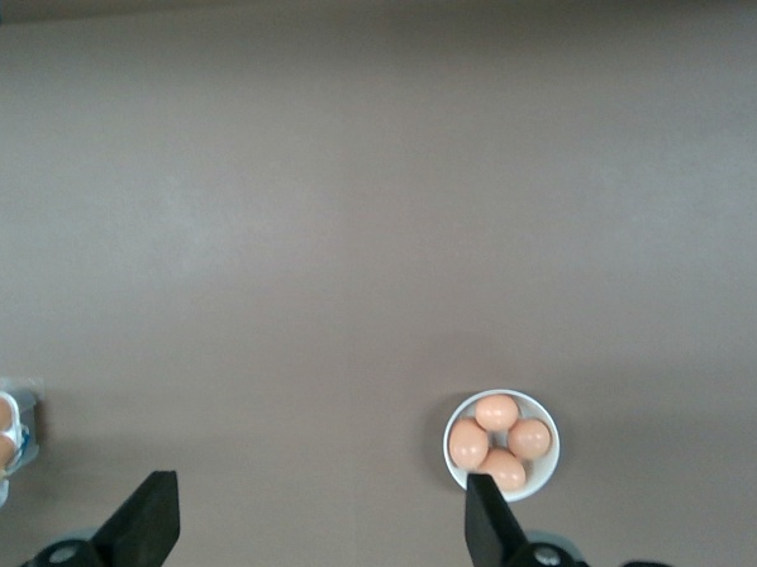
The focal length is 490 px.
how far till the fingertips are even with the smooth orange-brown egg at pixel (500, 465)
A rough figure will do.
33cm
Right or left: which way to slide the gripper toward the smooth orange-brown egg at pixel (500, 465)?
Right
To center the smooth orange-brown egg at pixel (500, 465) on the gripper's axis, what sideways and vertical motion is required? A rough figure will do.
Right by 16cm / down by 14cm
